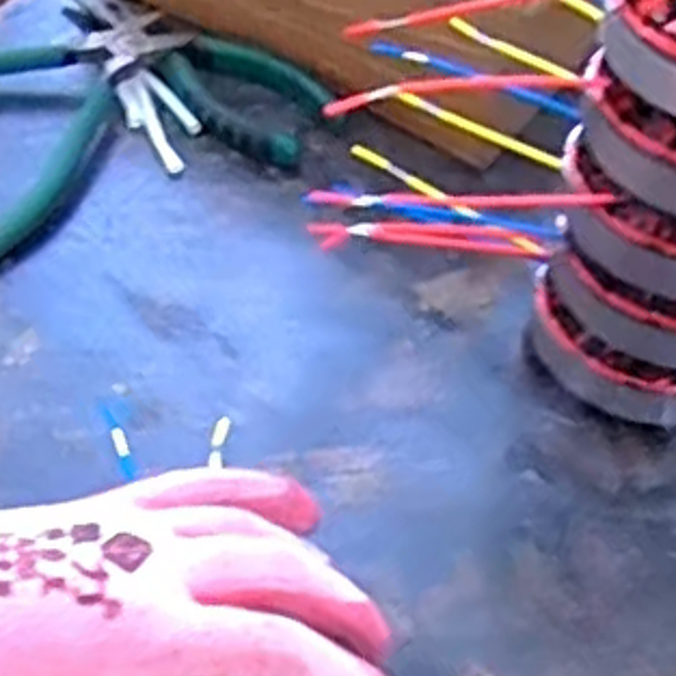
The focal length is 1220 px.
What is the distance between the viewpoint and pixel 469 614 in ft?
1.320

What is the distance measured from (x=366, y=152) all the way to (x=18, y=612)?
0.813 feet

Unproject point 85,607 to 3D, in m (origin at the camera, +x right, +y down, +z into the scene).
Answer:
(-0.061, 0.065, 0.309)

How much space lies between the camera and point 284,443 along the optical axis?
0.436 m

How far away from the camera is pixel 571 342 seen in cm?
44.3

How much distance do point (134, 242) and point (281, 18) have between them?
13.2cm

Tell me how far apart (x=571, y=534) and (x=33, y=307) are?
21.8 cm

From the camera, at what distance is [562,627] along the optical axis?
0.402 metres

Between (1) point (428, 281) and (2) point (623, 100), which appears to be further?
(1) point (428, 281)

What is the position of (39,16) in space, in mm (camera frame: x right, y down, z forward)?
(-143, -155, 585)

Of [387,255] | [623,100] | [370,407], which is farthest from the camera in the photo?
[387,255]

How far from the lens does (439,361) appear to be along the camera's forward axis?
471 mm

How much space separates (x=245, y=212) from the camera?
0.513 metres

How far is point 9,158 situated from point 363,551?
0.232 metres

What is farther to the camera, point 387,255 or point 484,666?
point 387,255

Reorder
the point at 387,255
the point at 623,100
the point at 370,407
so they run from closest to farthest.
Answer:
1. the point at 623,100
2. the point at 370,407
3. the point at 387,255

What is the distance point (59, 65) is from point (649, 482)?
1.027ft

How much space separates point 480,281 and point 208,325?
112mm

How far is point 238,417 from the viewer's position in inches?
17.45

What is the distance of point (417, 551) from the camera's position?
1.365 feet

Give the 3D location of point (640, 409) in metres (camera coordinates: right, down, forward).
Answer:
(0.110, 0.026, 0.439)

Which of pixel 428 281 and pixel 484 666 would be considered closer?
pixel 484 666

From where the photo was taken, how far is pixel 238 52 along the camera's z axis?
56.7cm
